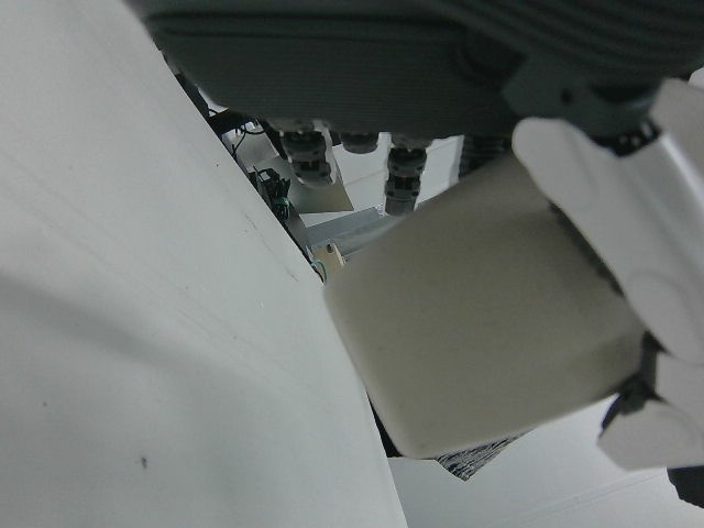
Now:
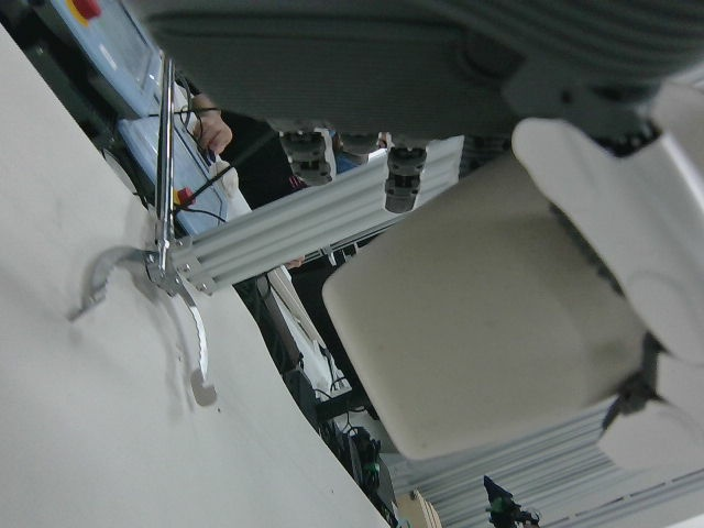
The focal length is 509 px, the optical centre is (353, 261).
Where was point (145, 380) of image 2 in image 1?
out of view
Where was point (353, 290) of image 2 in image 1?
moved
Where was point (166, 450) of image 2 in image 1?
out of view
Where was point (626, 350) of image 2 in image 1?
moved
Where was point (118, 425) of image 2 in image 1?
out of view
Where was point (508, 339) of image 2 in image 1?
moved
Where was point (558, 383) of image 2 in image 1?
moved
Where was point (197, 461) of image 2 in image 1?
out of view
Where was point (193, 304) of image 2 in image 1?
out of view
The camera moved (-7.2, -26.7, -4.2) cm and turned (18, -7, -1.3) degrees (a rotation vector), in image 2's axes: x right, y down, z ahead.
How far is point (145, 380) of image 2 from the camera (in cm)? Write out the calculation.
Same point in image 1: out of view, so can't triangulate
Depth ≈ 41.4 cm
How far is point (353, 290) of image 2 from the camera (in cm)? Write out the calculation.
Same point in image 1: it moved, so can't triangulate
Depth ≈ 11.8 cm
